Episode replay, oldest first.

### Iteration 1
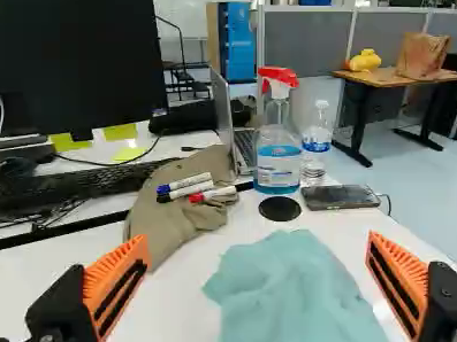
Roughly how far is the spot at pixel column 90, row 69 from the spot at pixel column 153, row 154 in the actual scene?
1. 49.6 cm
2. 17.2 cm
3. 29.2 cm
3
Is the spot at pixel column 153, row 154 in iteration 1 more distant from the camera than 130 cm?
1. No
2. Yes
1
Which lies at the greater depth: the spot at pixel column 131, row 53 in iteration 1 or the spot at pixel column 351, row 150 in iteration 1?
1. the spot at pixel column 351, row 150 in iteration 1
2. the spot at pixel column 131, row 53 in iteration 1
1

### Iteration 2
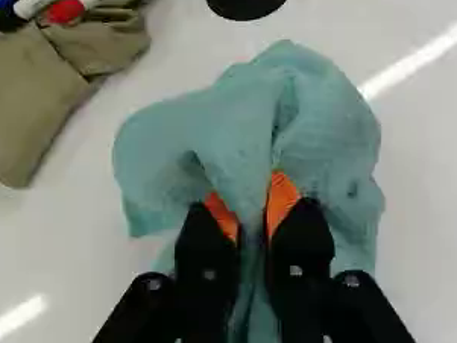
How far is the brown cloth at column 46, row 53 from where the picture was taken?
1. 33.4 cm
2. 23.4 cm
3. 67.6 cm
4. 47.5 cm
1
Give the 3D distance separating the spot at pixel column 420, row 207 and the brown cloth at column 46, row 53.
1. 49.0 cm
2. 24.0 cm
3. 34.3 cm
3
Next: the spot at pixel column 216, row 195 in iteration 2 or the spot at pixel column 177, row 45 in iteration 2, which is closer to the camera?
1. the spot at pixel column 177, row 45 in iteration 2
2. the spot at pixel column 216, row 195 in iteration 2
2
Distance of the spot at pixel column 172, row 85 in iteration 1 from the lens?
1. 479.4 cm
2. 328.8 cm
1

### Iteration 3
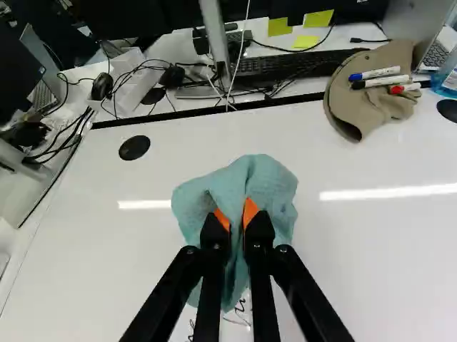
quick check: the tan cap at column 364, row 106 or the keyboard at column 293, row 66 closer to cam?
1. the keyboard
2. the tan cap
2
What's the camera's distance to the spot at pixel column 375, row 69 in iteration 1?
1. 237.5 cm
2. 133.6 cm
1

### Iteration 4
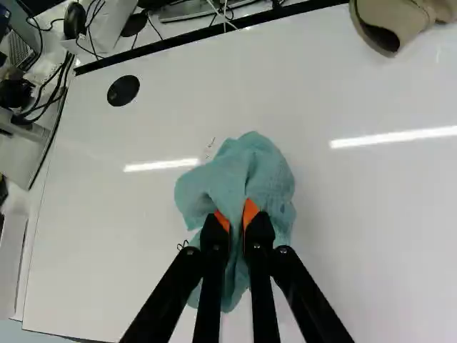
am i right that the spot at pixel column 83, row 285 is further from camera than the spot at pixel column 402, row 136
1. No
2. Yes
2
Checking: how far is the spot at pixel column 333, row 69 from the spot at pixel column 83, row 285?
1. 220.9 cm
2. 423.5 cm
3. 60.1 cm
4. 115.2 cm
3
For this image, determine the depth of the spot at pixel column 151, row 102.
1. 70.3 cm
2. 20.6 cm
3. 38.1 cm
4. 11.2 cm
3
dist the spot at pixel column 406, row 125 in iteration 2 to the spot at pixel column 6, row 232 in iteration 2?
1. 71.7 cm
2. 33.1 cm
2

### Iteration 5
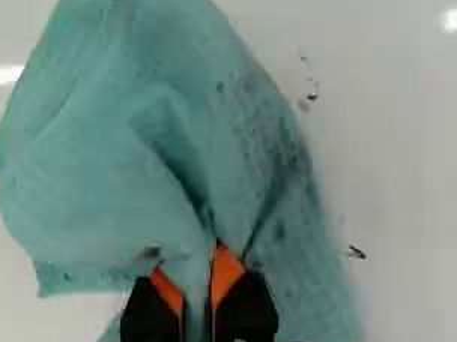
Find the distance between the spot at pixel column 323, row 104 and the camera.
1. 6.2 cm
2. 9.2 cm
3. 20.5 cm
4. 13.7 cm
3
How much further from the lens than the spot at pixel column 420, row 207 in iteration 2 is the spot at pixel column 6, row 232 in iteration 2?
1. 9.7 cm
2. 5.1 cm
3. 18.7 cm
2
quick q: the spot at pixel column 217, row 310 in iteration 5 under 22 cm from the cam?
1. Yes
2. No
1
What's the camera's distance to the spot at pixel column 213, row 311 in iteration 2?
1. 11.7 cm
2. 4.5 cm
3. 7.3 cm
1
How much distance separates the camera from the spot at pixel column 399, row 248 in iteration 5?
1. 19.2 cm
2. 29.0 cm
1
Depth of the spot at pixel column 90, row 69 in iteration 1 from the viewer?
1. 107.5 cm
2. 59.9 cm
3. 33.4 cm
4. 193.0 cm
2
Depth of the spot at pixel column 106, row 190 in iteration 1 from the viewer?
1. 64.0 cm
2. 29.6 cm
1
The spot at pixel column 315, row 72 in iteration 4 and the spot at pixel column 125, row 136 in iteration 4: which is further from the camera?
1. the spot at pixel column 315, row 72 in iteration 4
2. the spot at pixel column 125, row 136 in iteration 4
2
